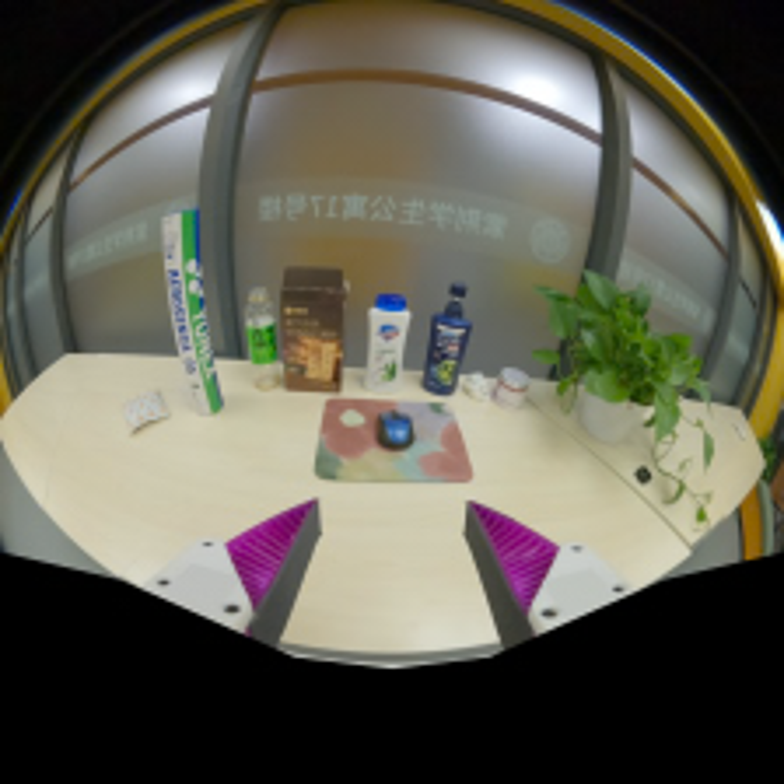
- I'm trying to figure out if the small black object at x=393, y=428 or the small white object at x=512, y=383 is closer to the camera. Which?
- The small black object.
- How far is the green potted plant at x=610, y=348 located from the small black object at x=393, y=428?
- About 17.5in.
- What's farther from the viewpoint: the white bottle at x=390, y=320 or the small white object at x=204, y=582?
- The white bottle.
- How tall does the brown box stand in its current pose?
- About 9.6in.
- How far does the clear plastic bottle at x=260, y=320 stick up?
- About 8.1in.
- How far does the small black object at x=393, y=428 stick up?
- About 1.6in.
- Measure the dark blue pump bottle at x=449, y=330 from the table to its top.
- About 7.4in.
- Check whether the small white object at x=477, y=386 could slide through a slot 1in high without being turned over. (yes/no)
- No.
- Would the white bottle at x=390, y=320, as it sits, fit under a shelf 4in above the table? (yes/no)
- No.
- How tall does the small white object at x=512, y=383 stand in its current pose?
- About 2.8in.
